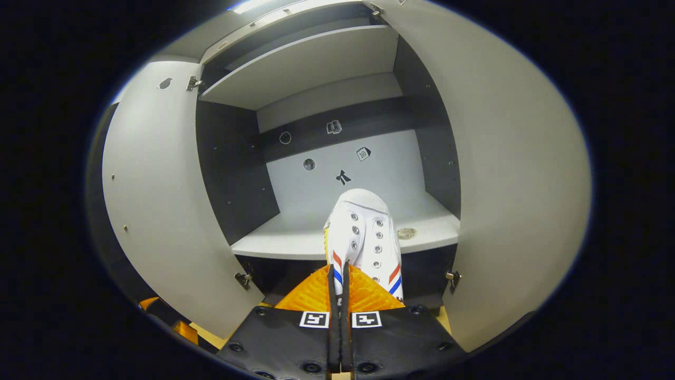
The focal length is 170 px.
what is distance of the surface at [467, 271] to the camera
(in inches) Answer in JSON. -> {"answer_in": 6}
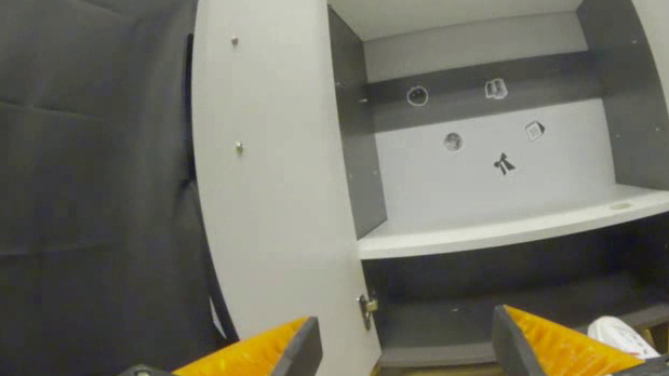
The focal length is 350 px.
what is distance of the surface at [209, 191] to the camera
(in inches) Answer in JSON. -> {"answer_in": 10}
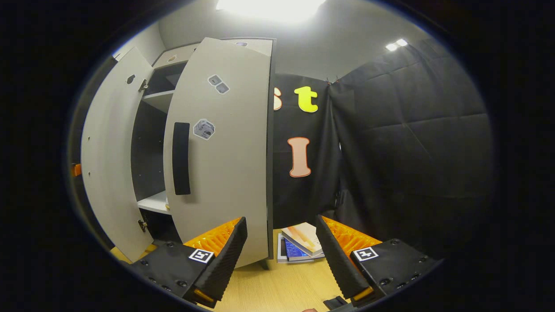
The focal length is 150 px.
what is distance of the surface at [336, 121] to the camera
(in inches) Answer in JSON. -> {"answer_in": 42}
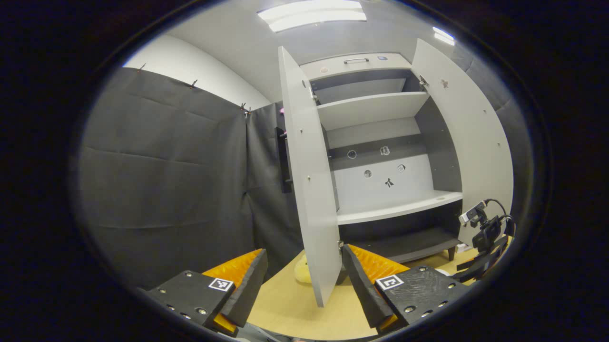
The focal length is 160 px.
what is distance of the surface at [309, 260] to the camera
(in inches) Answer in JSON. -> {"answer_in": 9}
